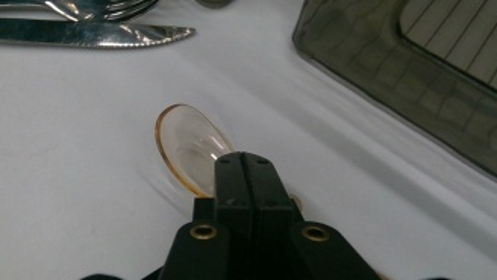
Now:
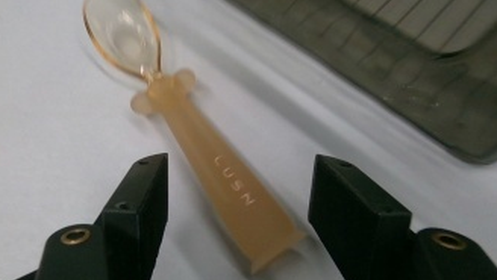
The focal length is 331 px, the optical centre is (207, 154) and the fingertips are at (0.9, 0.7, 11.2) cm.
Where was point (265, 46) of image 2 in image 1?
[381, 127]
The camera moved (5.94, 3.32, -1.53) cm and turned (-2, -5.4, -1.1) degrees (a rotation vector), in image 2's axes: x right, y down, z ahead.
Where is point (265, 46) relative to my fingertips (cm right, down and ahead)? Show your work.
In image 1: (381, 127)
Lens distortion: small
Without the rotation = (381, 127) rotated by (2, 5.4, 1.1) degrees = (424, 117)
Parallax in x = 424 - 265 = 159 px
Pixels from centre = 424 - 207 = 217 px
Depth = (focal length * move right - pixels from centre * move ahead) / parallax = (331 * 5.94 - 217 * (-1.53)) / 159 = (1966.14 - (-332.01)) / 159 = 2298.15 / 159 = 14.5 cm
Right of the camera = (x - centre x) * depth / focal length = (265 - 207) * 14.5 / 331 = 2.5 cm
Down from the camera = (y - centre y) * depth / focal length = (46 - 154) * 14.5 / 331 = -4.7 cm
Offset = (right, down, depth) - fingertips = (2.5, -4.7, 14.5) - (0.9, 0.7, 11.2) = (1.6, -5.4, 3.3) cm
Between the fingers? no
